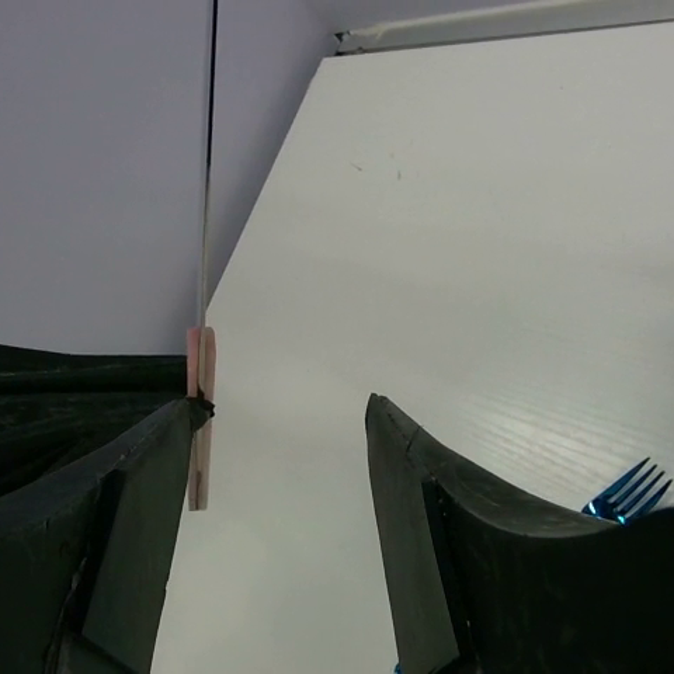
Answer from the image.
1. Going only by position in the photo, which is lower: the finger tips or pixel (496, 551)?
In the photo, pixel (496, 551) appears lower than the finger tips.
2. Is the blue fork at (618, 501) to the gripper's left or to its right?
To grasp the blue fork at (618, 501), the jaws have to slide right.
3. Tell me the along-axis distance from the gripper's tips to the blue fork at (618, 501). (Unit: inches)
Ignoring sideways offset, the blue fork at (618, 501) is ahead of the fingertips along the tool axis by 2.0 in.
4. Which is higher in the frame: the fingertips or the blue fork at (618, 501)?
The fingertips are higher in the frame.
